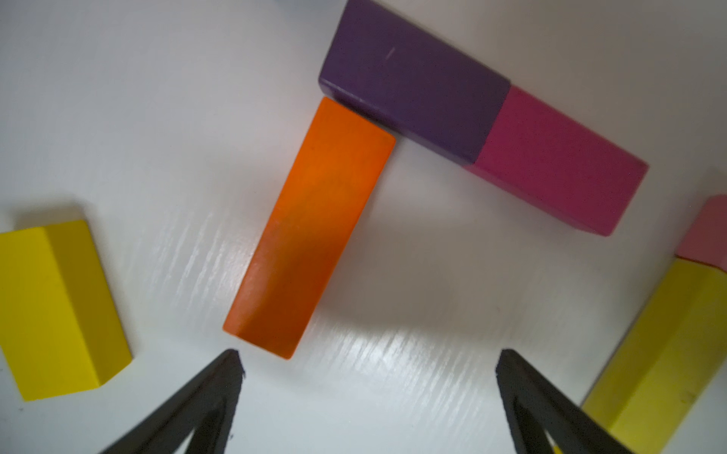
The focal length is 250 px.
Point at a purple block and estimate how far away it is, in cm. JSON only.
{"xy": [402, 78], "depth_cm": 8.7}
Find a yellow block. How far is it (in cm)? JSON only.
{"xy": [64, 345], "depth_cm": 9.5}
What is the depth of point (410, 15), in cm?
9.9
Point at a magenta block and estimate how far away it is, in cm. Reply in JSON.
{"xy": [543, 158], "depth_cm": 9.4}
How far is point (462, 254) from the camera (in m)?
0.113
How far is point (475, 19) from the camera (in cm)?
10.0
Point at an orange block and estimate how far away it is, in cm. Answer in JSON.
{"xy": [347, 147], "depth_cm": 9.0}
